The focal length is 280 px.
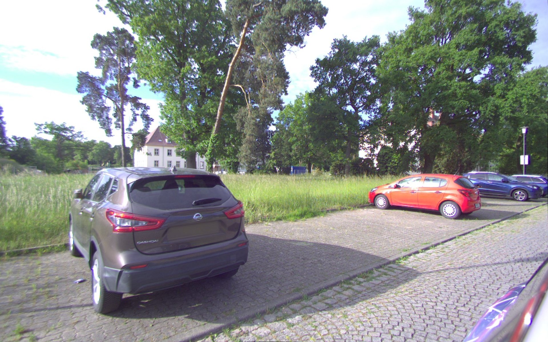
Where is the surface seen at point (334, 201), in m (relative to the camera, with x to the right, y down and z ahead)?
(2.58, 1.33, 11.48)

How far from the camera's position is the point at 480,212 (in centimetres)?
1082

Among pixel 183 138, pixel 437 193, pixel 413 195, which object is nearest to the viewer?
pixel 437 193

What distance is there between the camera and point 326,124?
120 ft

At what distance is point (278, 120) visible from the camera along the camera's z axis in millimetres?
57449

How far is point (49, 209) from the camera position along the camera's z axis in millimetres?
6466

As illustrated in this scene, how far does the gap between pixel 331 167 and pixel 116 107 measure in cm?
3354

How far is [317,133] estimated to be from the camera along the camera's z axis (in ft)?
114

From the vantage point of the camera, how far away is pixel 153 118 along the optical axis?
140ft

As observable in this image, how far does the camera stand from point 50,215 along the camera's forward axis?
22.9 ft

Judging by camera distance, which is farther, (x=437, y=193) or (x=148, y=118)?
(x=148, y=118)

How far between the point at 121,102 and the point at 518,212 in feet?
146

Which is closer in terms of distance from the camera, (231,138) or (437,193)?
(437,193)

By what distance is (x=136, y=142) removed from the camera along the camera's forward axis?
40.6 m

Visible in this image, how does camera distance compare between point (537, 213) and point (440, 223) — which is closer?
point (440, 223)

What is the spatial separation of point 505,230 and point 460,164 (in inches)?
2047

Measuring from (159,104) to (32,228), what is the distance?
1124 inches

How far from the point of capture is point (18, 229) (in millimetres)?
5799

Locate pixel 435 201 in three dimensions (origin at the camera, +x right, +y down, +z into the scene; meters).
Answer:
(5.86, 1.16, 10.04)

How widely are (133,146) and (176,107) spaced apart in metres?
16.0

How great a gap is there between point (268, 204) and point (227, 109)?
2190cm

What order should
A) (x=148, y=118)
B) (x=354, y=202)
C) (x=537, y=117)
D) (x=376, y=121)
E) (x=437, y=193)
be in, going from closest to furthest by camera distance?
1. (x=437, y=193)
2. (x=354, y=202)
3. (x=376, y=121)
4. (x=148, y=118)
5. (x=537, y=117)

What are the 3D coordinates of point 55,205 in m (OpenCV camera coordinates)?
(-5.10, 0.87, 6.74)
